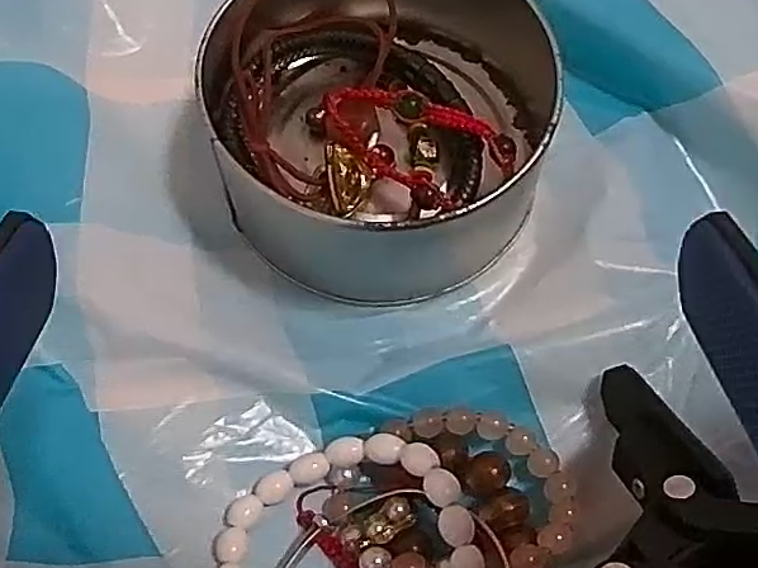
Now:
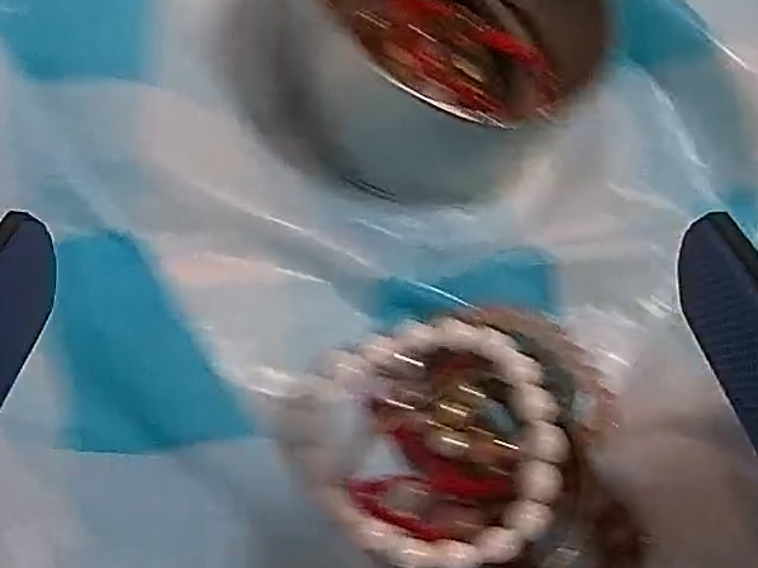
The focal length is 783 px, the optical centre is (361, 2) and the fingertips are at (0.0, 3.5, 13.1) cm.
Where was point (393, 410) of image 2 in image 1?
[320, 525]
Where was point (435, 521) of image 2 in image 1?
out of view
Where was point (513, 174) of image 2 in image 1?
[485, 259]
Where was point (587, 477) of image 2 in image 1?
out of view
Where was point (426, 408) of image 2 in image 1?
[356, 521]
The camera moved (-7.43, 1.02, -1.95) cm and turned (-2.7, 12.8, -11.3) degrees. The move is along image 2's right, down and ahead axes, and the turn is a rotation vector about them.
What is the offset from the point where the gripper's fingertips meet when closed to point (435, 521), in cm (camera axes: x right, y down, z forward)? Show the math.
Same point in image 1: out of view, so can't triangulate
Estimated depth ≈ 15.0 cm
Right of the camera ≈ 1.7 cm
Down from the camera ≈ 11.9 cm
Offset = (right, down, depth) - fingertips = (1.7, 11.9, 15.0) - (0.0, 3.5, 13.1) = (1.7, 8.4, 1.9) cm
Would closing now pinch that exact spot? no
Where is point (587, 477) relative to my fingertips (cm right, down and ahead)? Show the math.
Same point in image 1: out of view, so can't triangulate
Estimated depth ≈ 16.4 cm
Right of the camera ≈ 5.7 cm
Down from the camera ≈ 11.9 cm
Offset = (right, down, depth) - fingertips = (5.7, 11.9, 16.4) - (0.0, 3.5, 13.1) = (5.7, 8.4, 3.3) cm
Would closing now pinch that exact spot? no
